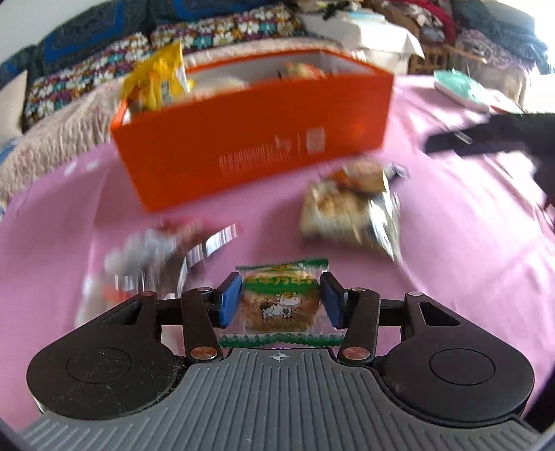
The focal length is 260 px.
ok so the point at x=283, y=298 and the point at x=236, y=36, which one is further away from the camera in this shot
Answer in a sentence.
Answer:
The point at x=236, y=36, it's more distant.
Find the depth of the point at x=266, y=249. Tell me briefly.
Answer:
About 20.9cm from the camera.
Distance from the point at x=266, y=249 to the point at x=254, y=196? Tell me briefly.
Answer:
6.6cm or so.
